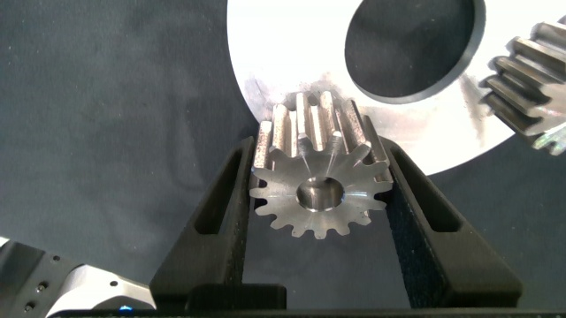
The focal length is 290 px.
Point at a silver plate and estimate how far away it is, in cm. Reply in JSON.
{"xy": [286, 32], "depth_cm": 10.6}
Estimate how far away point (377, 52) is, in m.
0.115
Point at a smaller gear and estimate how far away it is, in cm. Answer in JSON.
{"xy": [525, 101], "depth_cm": 9.5}
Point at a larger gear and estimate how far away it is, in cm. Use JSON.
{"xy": [321, 162], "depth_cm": 9.2}
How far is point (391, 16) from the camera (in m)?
0.107
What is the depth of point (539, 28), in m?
0.102
